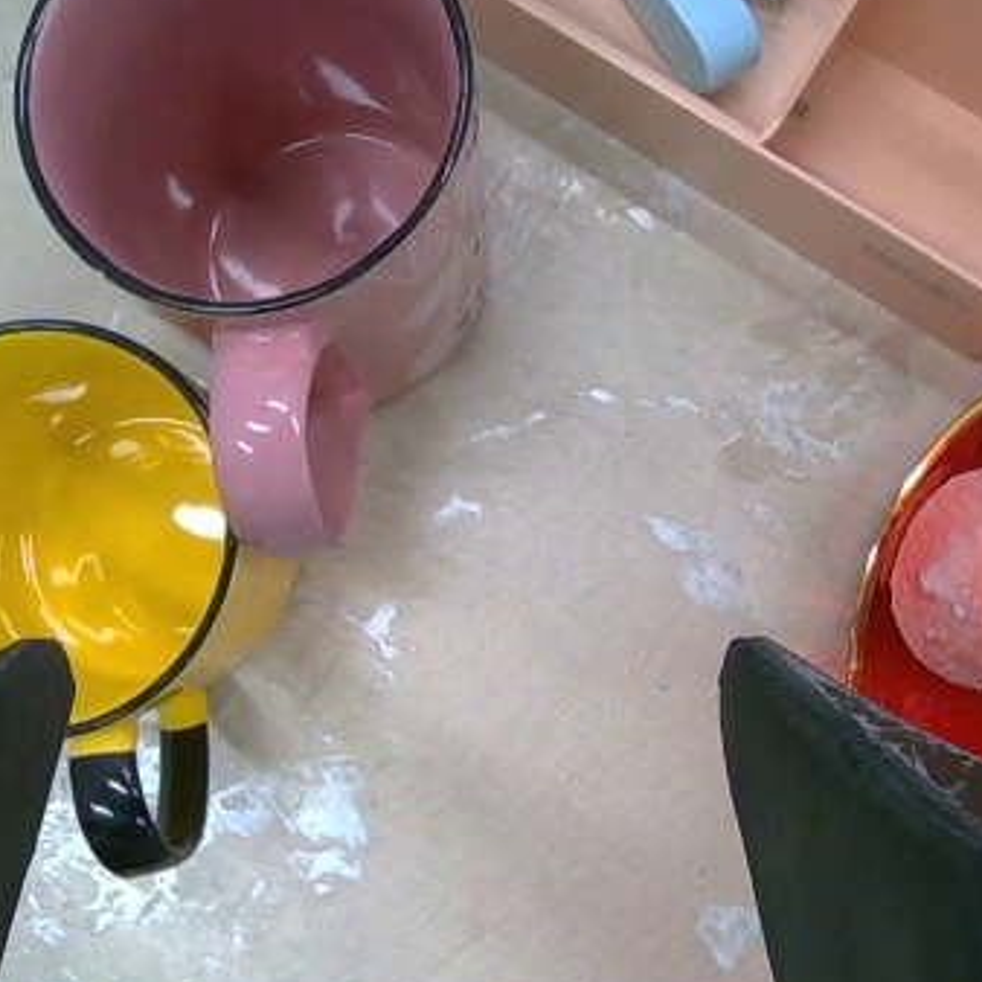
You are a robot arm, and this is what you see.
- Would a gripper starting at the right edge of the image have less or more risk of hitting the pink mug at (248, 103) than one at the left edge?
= less
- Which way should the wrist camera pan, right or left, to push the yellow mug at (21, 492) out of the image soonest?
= right
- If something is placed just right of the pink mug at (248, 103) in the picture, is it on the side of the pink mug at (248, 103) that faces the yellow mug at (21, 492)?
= no
